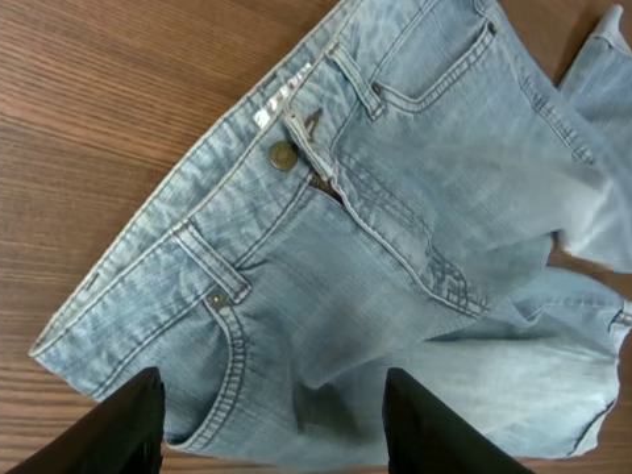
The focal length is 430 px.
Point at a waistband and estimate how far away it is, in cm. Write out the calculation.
Position in the image: (213, 211)
Endpoints: (194, 146), (283, 218)
Size in the image = √((283 − 194)² + (218 − 146)²) = 114 px
Real size ≈ 6.4 cm
Distance from the camera = focal length × real size ÷ size in the image = 430 × 6.4 ÷ 114 = 24.1 cm
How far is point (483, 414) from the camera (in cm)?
31.9
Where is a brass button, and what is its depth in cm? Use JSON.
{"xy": [283, 152], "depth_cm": 24.5}
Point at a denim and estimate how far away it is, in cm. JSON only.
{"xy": [274, 285], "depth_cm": 25.2}
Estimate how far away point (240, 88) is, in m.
0.249
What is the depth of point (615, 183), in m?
0.394
